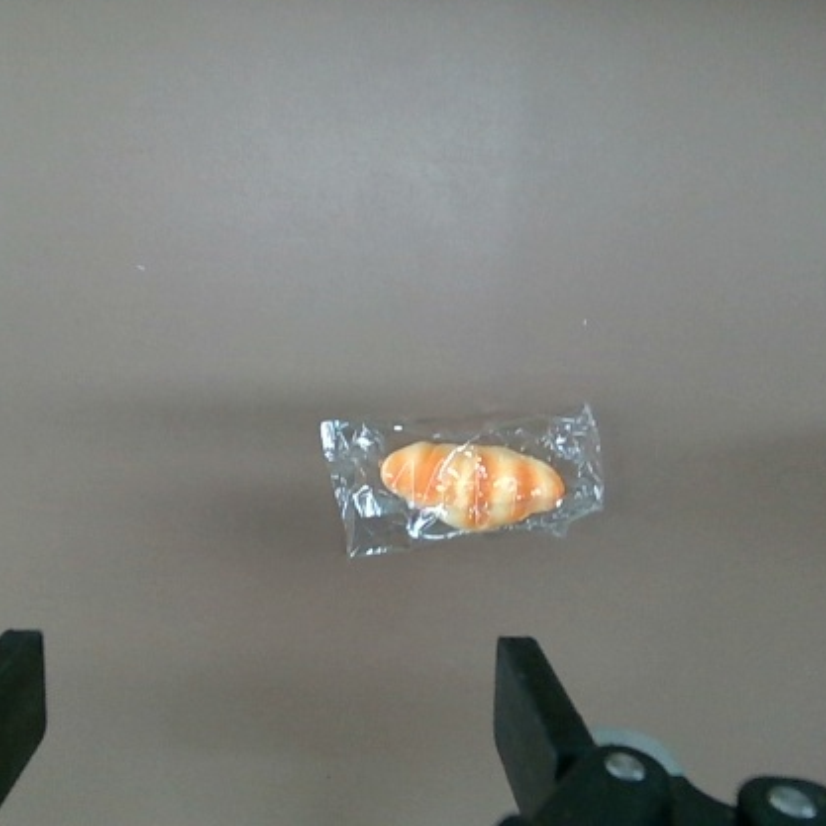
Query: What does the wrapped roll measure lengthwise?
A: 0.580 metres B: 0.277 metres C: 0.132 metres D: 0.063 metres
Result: C: 0.132 metres
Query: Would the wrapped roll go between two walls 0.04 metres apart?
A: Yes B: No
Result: B: No
